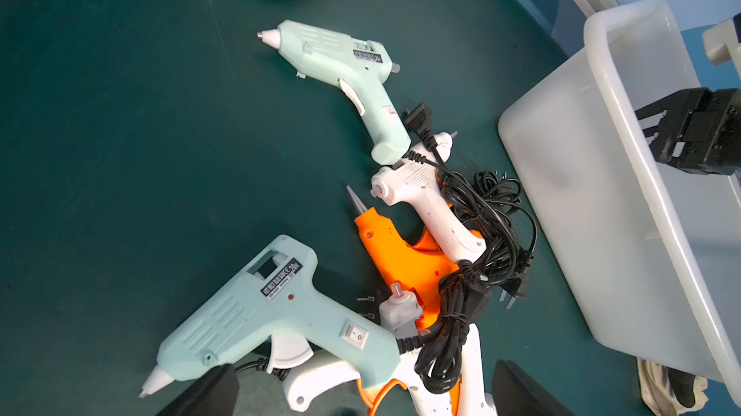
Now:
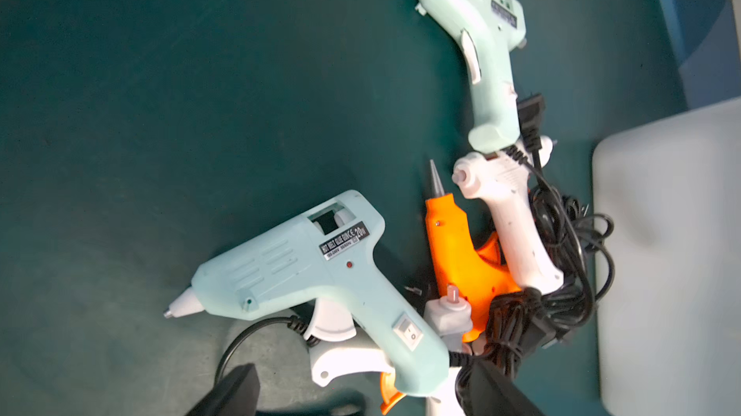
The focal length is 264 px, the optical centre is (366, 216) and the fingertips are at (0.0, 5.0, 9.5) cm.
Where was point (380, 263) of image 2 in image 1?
[324, 286]
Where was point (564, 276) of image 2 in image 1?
[486, 241]
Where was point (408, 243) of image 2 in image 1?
[352, 260]
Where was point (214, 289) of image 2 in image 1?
[177, 358]
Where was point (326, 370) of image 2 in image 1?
[300, 395]
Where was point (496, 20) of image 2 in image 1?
[362, 64]
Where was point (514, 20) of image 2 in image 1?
[379, 57]
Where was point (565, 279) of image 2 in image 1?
[488, 242]
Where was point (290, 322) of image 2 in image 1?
[257, 364]
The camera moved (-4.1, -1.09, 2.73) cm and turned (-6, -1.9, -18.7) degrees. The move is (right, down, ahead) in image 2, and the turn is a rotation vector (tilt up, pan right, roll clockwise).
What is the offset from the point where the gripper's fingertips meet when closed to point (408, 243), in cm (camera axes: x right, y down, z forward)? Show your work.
In image 1: (352, 260)
Lens distortion: small
Without the rotation = (352, 260) rotated by (6, 1.9, 18.7) degrees = (352, 227)
Shift in x = 352 - 408 = -56 px
Pixels from centre = 352 - 366 = -14 px
Depth = (focal length * move right - pixels from centre * move ahead) / shift = (264 * (-4.1) - (-14) * 2.73) / (-56) = (-1082.4 - (-38.22)) / (-56) = -1044.18 / (-56) = 18.6 cm
Right of the camera = (x - centre x) * depth / focal length = (408 - 366) * 18.6 / 264 = 3.0 cm
Down from the camera = (y - centre y) * depth / focal length = (243 - 216) * 18.6 / 264 = 1.9 cm
From the fingertips = (right, down, depth) - fingertips = (3.0, 1.9, 18.6) - (0.0, 5.0, 9.5) = (3.0, -3.1, 9.1) cm
Is that point where the fingertips would close? no
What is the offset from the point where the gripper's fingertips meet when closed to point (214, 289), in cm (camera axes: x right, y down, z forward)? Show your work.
In image 1: (177, 358)
Lens distortion: small
Without the rotation = (177, 358) rotated by (6, 1.9, 18.7) degrees = (167, 260)
Shift in x = 167 - 214 = -47 px
Pixels from centre = 167 - 366 = -199 px
Depth = (focal length * move right - pixels from centre * move ahead) / shift = (264 * (-4.1) - (-199) * 2.73) / (-47) = (-1082.4 - (-543.27)) / (-47) = -539.13 / (-47) = 11.5 cm
Right of the camera: about -6.7 cm
Down from the camera: about 2.9 cm
From the fingertips = (right, down, depth) - fingertips = (-6.7, 2.9, 11.5) - (0.0, 5.0, 9.5) = (-6.7, -2.1, 2.0) cm
Is that point where the fingertips would close? no
